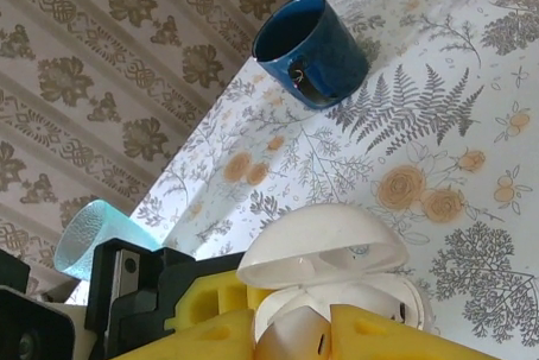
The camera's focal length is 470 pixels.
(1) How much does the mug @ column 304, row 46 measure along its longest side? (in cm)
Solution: It comes to about 11.6 cm.
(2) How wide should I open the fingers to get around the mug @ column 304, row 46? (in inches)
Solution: 3.2 in wide.
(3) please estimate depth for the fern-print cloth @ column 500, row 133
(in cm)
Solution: Depth: 33.7 cm.
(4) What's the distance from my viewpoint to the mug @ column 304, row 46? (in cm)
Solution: The camera is 41.6 cm from the mug @ column 304, row 46.
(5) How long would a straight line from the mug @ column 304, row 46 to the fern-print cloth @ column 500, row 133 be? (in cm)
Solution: My estimate is 18.0 cm.
